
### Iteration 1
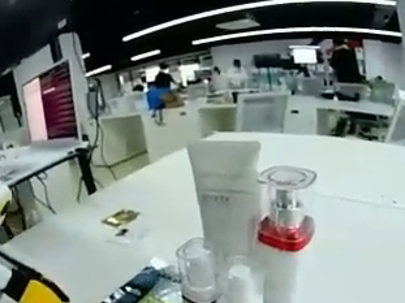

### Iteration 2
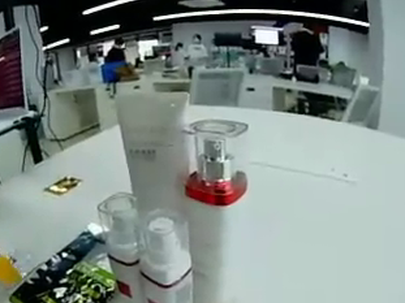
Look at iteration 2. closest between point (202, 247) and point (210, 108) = point (202, 247)
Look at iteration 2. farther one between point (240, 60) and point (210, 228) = point (240, 60)
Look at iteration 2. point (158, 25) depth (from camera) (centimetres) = 532.6
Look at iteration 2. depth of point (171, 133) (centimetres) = 19.3
